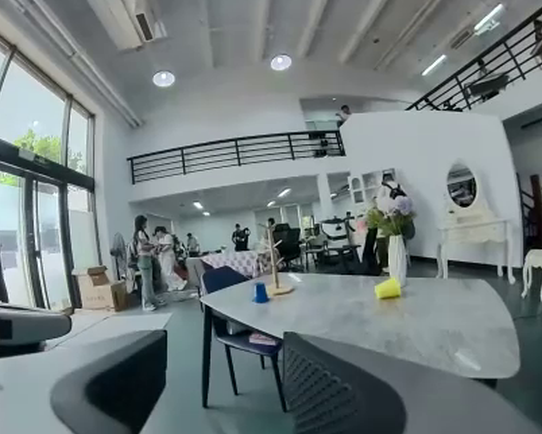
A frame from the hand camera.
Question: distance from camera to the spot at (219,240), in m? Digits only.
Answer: 7.510

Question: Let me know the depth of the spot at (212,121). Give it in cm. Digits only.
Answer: 537.9

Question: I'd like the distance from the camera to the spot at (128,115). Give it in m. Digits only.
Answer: 4.555

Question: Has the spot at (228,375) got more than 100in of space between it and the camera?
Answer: No.

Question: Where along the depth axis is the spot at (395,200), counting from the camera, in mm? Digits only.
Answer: 753

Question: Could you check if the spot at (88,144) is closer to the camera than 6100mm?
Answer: Yes.

